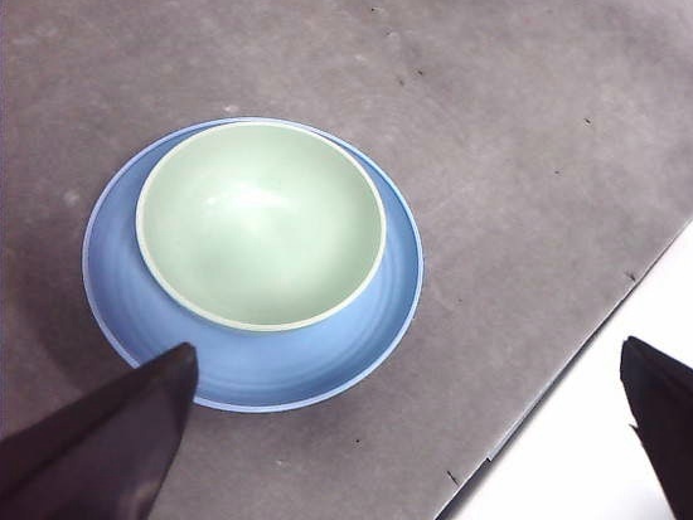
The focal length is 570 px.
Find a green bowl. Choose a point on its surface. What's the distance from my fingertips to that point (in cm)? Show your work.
Where the fingertips would meet: at (415, 356), depth ≈ 12.3 cm
Green bowl: at (260, 224), depth ≈ 38.1 cm
Forward = object depth - fingertip depth = 38.1 - 12.3 = 25.8 cm
Right of the fingertips ≈ -10.2 cm
Down from the fingertips ≈ -2.6 cm
Distance = √(forward² + right² + down²) = √(25.8² + (-10.2)² + (-2.6)²) = 27.9 cm
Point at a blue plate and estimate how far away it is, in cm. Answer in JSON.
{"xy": [391, 295], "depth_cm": 37.5}
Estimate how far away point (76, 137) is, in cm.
38.3
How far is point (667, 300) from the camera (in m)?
0.46
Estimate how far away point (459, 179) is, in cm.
45.8
